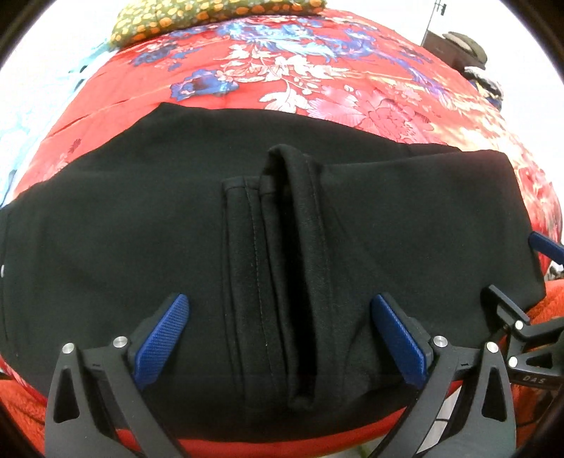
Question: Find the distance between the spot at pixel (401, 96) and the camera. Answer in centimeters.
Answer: About 23.7 centimeters

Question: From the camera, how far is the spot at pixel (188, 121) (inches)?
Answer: About 5.5 inches

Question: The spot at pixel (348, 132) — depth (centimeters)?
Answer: About 14.2 centimeters

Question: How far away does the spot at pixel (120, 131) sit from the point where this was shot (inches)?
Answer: About 7.6 inches

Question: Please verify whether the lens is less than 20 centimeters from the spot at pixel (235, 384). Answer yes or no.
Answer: Yes

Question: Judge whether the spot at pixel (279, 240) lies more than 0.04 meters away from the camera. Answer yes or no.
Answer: Yes

